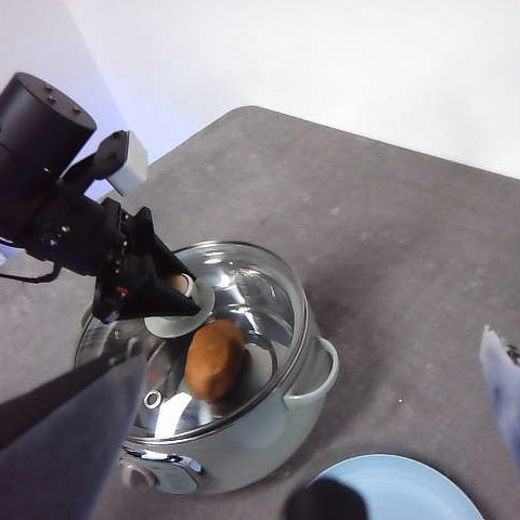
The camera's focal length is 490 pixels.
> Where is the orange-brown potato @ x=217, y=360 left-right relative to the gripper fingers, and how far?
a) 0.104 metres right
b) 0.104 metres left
b
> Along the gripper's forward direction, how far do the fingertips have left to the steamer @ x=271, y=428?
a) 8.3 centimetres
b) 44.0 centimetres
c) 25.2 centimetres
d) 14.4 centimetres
c
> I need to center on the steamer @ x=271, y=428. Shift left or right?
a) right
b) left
b
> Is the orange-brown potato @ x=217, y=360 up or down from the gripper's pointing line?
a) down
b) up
a
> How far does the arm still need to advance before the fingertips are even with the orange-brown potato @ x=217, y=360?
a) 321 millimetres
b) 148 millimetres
a
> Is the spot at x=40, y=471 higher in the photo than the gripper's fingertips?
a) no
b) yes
a
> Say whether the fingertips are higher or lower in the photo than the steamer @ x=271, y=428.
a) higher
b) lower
a
